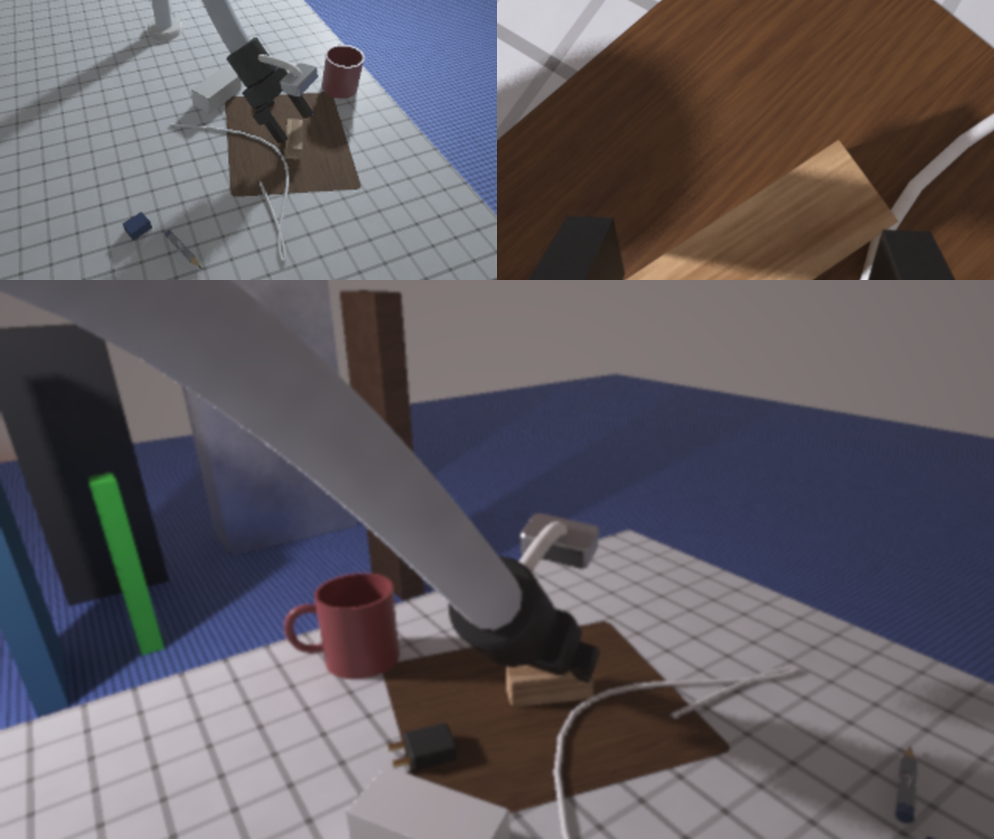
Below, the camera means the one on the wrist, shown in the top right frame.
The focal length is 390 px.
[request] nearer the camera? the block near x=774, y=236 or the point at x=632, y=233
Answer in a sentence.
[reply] Between the block near x=774, y=236 and the point at x=632, y=233, the lens is nearest to the block near x=774, y=236.
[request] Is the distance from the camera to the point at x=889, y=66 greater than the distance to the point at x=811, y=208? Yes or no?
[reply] yes
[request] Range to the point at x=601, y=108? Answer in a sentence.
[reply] The range from the camera to the point at x=601, y=108 is 17.1 cm.
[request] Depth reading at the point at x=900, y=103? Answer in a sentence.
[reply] The point at x=900, y=103 lies at roughly 16.2 cm from the camera.
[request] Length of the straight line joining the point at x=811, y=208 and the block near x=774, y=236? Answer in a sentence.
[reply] The straight-line distance between the point at x=811, y=208 and the block near x=774, y=236 is 1.5 cm.
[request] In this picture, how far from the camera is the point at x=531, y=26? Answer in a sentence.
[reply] Seen from the camera, the point at x=531, y=26 lies at a depth of 18.4 cm.
